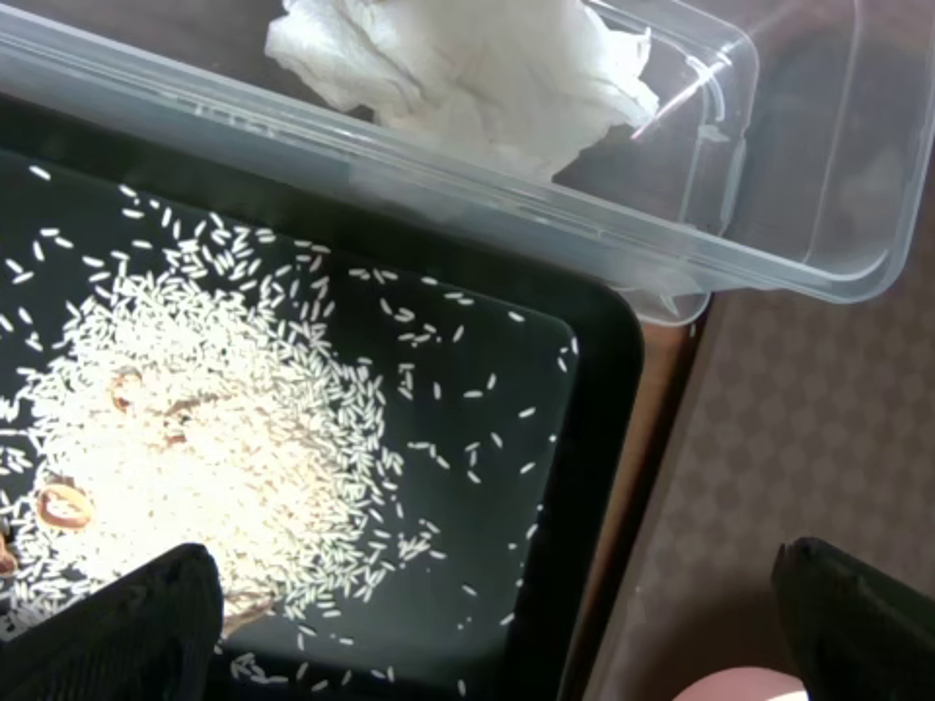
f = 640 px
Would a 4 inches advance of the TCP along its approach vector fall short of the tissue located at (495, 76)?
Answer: yes
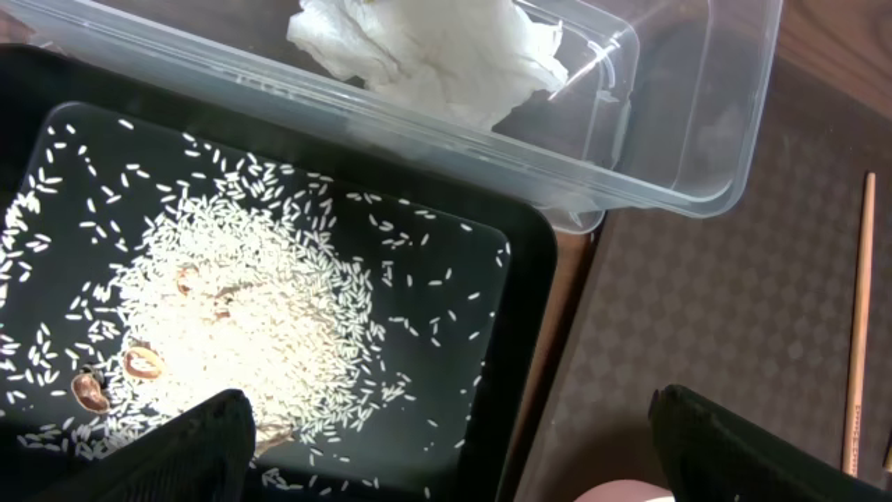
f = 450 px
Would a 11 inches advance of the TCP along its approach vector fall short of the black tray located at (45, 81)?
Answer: no
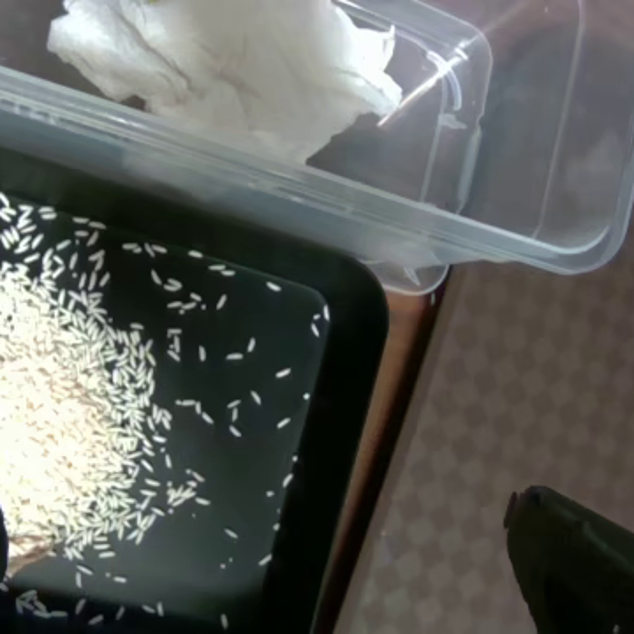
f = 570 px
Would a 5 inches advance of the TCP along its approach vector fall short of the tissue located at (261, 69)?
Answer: yes
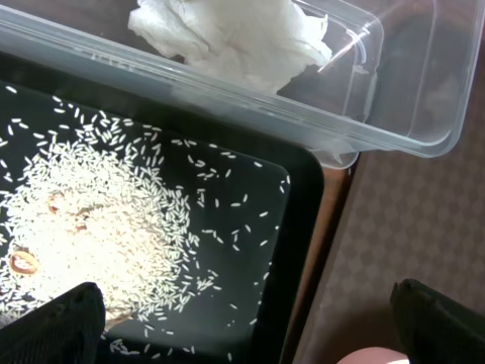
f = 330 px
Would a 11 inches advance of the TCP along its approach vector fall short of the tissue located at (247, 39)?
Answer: no
